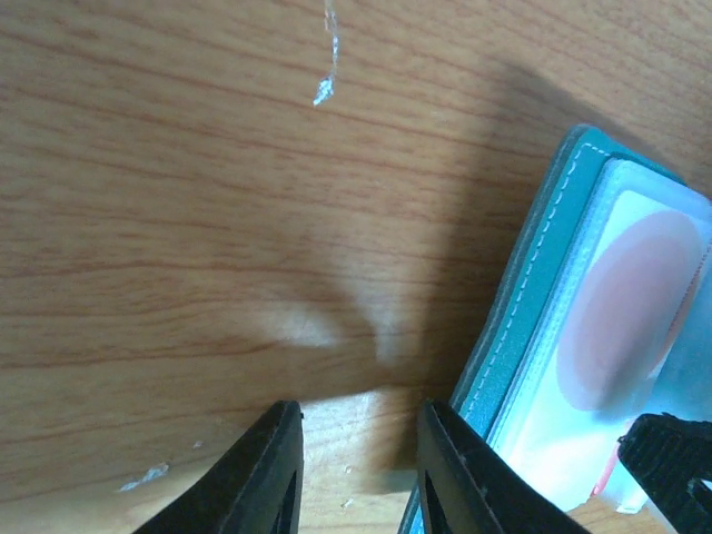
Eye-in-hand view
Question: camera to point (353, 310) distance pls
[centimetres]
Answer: In this image, the depth of point (353, 310) is roughly 9.5 cm.

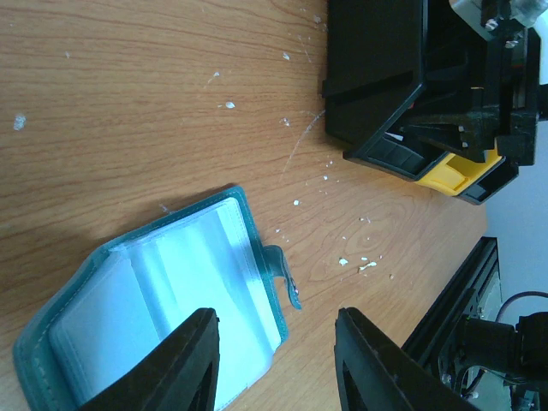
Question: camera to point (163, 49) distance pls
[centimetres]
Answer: In this image, the depth of point (163, 49) is roughly 16.4 cm.

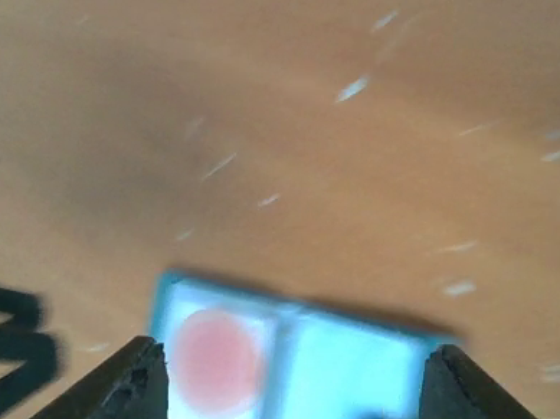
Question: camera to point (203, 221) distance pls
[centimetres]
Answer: In this image, the depth of point (203, 221) is roughly 30.6 cm.

